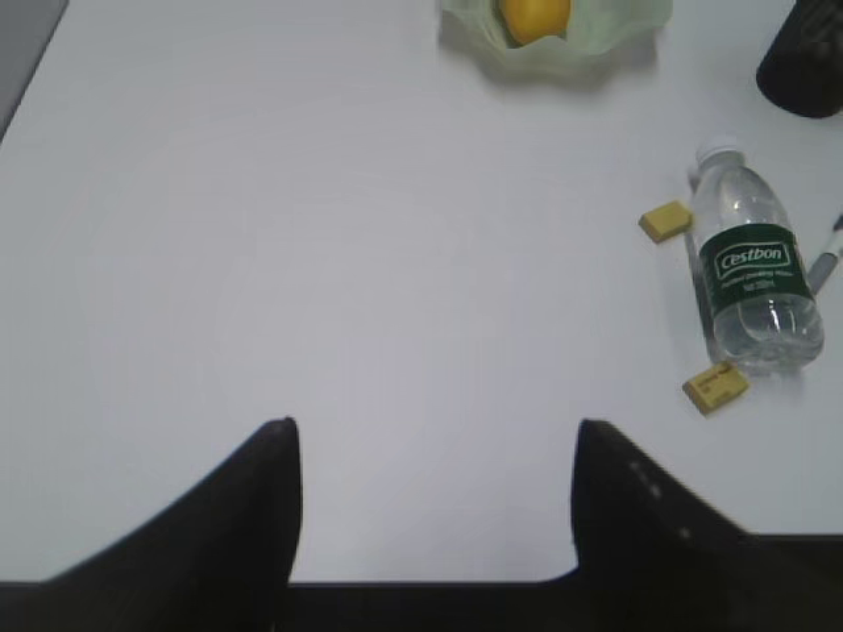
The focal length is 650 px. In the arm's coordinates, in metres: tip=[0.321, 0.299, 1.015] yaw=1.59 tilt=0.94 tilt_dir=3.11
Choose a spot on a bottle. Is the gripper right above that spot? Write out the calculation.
Bottle: at (752, 274)
Spot straight below the gripper: (391, 621)
Gap right in the image ~ 0.210 m
Gap up in the image ~ 0.185 m
Image right, in the arm's axes = (cos(yaw), sin(yaw)) = (cos(1.59), sin(1.59)) = (-0.019, 1.000)
Image up, in the arm's axes = (-sin(yaw), cos(yaw)) = (-1.000, -0.019)
Move = gap right * image right + gap up * image up = 0.210 * (-0.019, 1.000) + 0.185 * (-1.000, -0.019) = (-0.189, 0.206) m
Target = tip + move = (0.321, 0.299) + (-0.189, 0.206) = (0.132, 0.505) m
Distance to move = sqrt((-0.189)**2 + 0.206**2) = 0.280 m
Lined up (within 0.02 m)? 0.280 >= 0.02, so no
